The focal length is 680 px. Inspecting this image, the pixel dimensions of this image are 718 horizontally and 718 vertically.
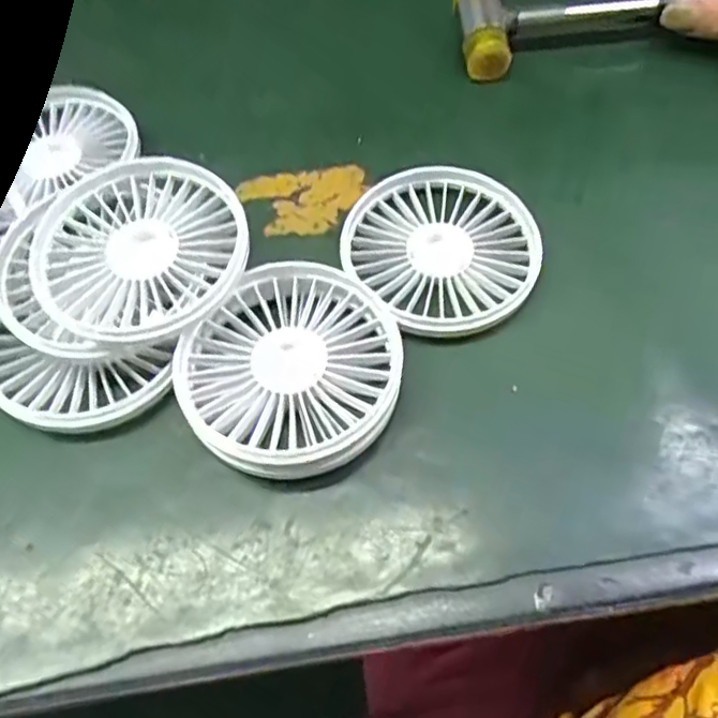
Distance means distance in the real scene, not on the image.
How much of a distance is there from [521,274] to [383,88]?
0.443ft

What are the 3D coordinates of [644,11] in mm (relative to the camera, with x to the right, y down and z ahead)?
(154, -187, 368)

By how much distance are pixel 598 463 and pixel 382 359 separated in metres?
0.19

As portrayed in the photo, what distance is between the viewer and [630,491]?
40.0 cm

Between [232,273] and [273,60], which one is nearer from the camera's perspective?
[232,273]

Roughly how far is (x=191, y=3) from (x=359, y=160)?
0.460 ft

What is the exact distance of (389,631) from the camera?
0.24 meters

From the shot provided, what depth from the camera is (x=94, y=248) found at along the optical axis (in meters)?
0.29

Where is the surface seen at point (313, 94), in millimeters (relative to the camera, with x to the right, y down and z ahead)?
(-24, -141, 365)

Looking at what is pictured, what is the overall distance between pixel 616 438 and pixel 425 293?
16.6 centimetres

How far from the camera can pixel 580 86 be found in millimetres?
371

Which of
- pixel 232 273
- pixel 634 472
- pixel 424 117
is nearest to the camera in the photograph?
pixel 232 273

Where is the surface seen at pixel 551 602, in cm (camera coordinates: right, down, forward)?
(6.9, 8.7, 24.4)

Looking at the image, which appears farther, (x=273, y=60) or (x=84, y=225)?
(x=273, y=60)

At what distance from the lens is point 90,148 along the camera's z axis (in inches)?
13.86

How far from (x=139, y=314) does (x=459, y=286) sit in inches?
5.38

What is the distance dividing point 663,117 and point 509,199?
111 mm

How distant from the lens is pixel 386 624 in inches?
9.61

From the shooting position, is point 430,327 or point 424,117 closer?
point 430,327

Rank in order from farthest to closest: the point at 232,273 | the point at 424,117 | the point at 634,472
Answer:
the point at 634,472 → the point at 424,117 → the point at 232,273

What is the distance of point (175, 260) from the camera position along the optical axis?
0.929 ft

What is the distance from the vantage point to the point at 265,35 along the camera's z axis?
1.198 ft

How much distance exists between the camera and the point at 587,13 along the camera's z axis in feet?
1.22
